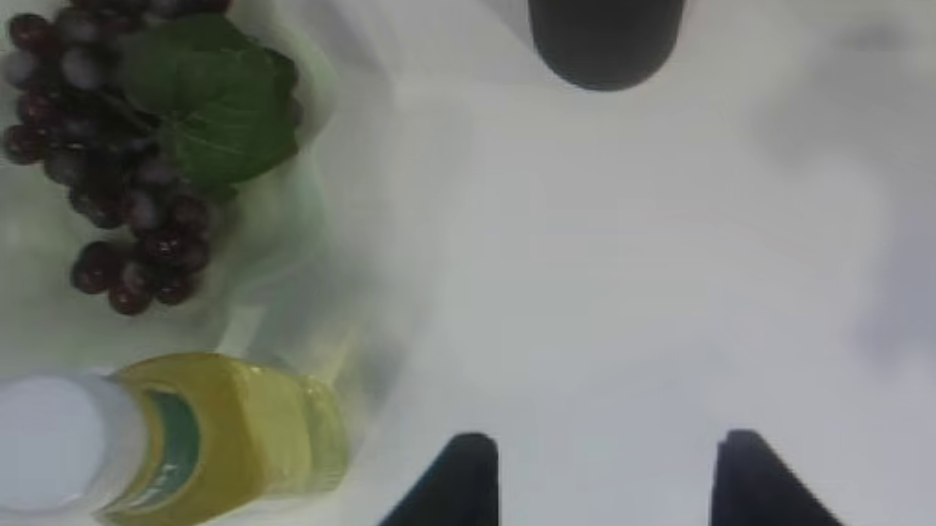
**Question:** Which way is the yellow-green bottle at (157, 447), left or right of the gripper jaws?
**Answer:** Hmm, left.

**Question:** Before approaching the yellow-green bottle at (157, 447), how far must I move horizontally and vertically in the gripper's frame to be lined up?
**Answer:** The gripper should go 5 in left and 3 in down.

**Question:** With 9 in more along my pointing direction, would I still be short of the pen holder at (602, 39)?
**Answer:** Yes

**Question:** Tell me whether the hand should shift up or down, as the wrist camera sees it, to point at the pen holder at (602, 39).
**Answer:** Up, as the camera sees it.

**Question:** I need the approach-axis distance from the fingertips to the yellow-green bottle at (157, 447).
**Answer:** Approximately 5 in.

